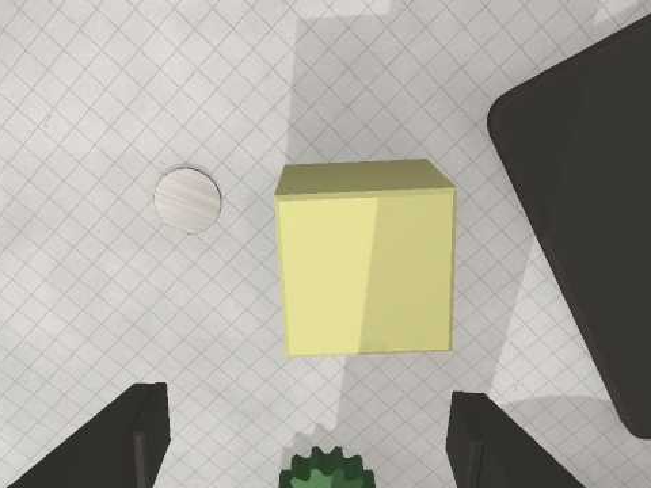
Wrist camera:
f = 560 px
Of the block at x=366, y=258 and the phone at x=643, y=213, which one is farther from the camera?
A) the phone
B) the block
A
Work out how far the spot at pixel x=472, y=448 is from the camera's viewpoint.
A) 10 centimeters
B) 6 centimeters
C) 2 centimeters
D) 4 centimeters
A
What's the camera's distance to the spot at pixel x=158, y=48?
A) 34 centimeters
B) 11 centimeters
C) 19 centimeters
C
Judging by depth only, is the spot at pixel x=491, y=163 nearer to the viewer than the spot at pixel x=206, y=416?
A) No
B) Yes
B
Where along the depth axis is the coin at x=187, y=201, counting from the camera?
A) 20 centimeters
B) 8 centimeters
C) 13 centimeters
A
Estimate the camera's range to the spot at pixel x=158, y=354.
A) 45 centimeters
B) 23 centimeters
B
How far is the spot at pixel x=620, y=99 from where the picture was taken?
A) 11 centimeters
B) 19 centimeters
B
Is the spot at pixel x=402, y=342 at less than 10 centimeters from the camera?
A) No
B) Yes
A
